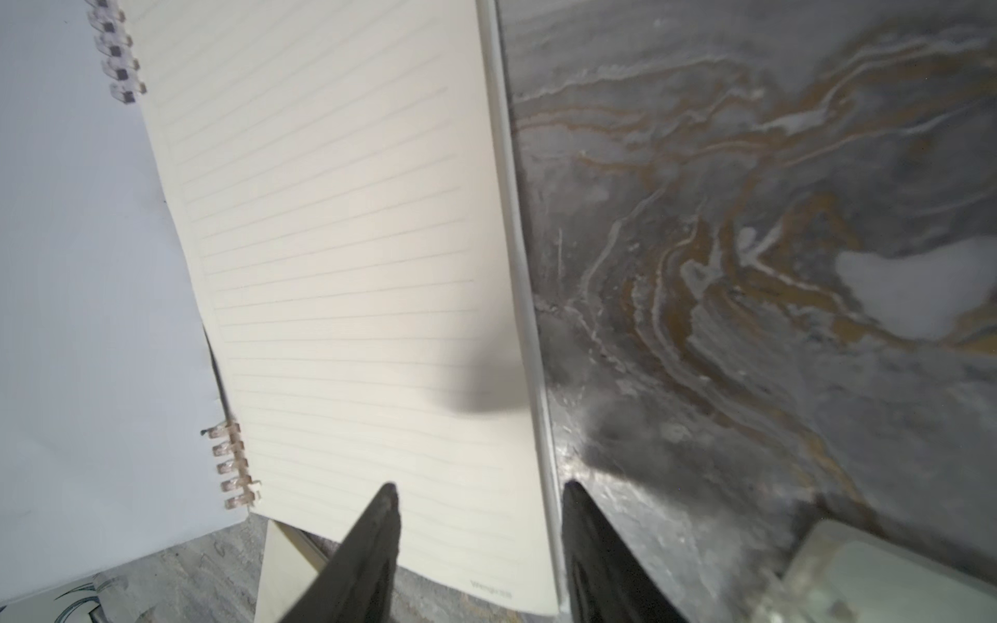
Calculate the tool-frame translation, excluding approach, that aligns the gripper with the page located at x=317, y=107. In metres, please. Round it.

0.06 meters left and 0.09 meters up to line up with the page located at x=317, y=107.

Find the distance between the page located at x=317, y=107 and the camera. In metres, please. Round it.

About 0.12 meters.

